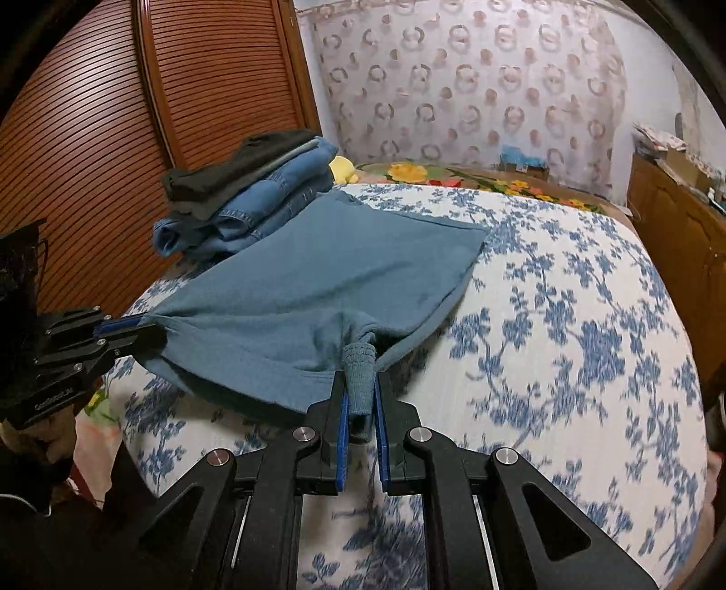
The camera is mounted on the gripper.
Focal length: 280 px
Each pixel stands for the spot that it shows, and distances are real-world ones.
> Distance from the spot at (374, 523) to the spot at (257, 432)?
9.5 cm
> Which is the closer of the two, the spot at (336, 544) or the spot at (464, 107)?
The spot at (336, 544)
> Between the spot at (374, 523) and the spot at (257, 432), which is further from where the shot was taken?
The spot at (257, 432)
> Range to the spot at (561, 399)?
14.5 cm
